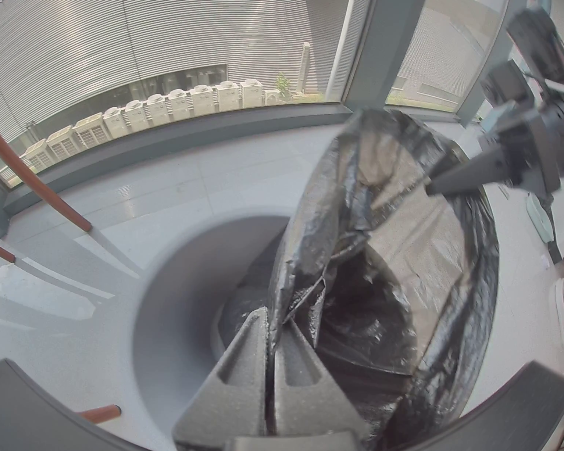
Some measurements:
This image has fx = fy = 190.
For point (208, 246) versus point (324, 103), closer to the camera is point (208, 246).
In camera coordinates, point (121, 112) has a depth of 0.39 meters.
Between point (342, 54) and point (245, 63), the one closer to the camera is point (245, 63).
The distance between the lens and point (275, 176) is 0.52 meters.
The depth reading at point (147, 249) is 0.36 meters.
